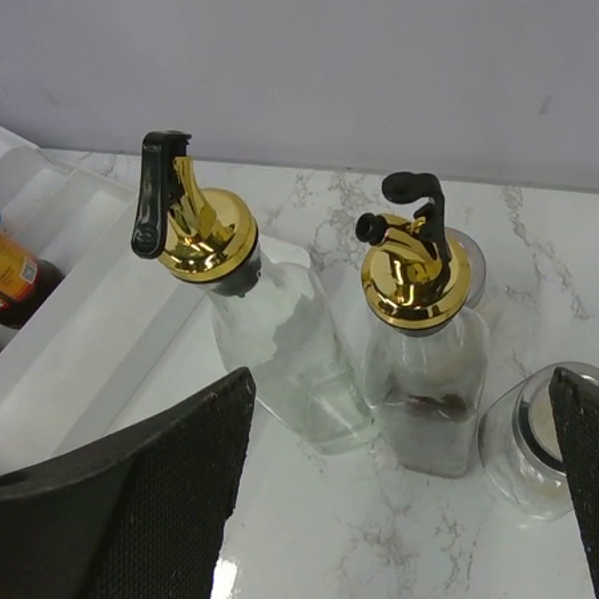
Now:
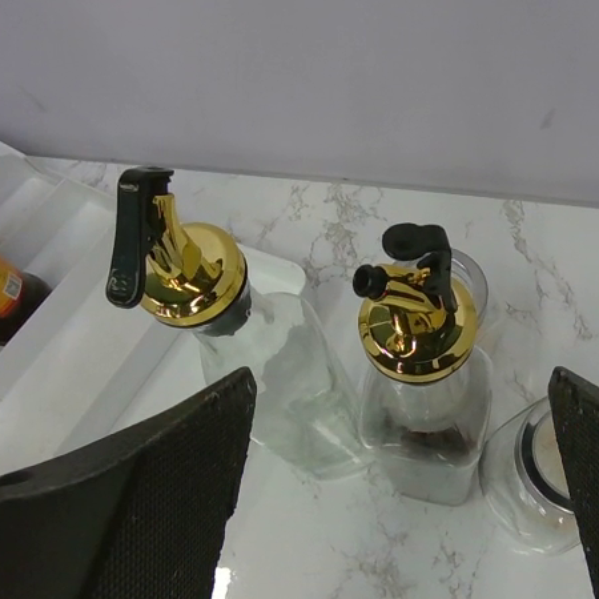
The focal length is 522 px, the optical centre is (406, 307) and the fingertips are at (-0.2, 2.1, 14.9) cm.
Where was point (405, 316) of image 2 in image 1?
[404, 268]
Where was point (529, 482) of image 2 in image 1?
[526, 448]
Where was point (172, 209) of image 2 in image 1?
[190, 172]
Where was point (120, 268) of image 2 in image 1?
[144, 220]
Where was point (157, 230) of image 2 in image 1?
[177, 190]
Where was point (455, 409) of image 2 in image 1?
[453, 367]
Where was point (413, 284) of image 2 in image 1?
[410, 232]
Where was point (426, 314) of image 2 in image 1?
[423, 265]
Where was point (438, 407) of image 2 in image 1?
[436, 362]
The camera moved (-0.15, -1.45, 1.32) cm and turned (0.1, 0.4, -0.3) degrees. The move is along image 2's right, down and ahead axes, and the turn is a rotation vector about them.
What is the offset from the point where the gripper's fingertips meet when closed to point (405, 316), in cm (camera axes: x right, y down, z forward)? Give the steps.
Match in image 1: (404, 268)
Lens distortion: small
Corrected for the turn = (404, 268) rotated by (-0.1, -0.4, 0.3) degrees = (401, 269)
Shift in y = 269 - 316 = -47 px
Pixels from centre = 269 - 307 = -38 px
Depth = (focal length * move down - pixels from centre * move ahead) / shift = (522 * (-1.45) - (-38) * 1.32) / (-47) = (-756.9 - (-50.16)) / (-47) = -706.74 / (-47) = 15.0 cm
Right of the camera = (x - centre x) * depth / focal length = (405 - 406) * 15.0 / 522 = 0.0 cm
Down from the camera = (y - centre y) * depth / focal length = (316 - 307) * 15.0 / 522 = 0.3 cm
Offset = (right, down, depth) - fingertips = (0.0, 0.3, 15.0) - (-0.2, 2.1, 14.9) = (0.2, -1.8, 0.1) cm
Between the fingers? maybe
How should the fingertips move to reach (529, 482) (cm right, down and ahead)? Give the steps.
Match in image 1: (526, 448)
Lens distortion: small
Corrected for the turn = (526, 448) rotated by (-0.1, -0.4, 0.3) degrees = (521, 449)
Shift in y = 449 - 482 = -33 px
Pixels from centre = 449 - 307 = 142 px
Depth = (focal length * move down - pixels from centre * move ahead) / shift = (522 * (-1.45) - 142 * 1.32) / (-33) = (-756.9 - 187.44) / (-33) = -944.34 / (-33) = 28.6 cm
Right of the camera = (x - centre x) * depth / focal length = (529 - 406) * 28.6 / 522 = 6.7 cm
Down from the camera = (y - centre y) * depth / focal length = (482 - 307) * 28.6 / 522 = 9.6 cm
Offset = (right, down, depth) - fingertips = (6.7, 9.6, 28.6) - (-0.2, 2.1, 14.9) = (6.9, 7.5, 13.7) cm
Between the fingers? no
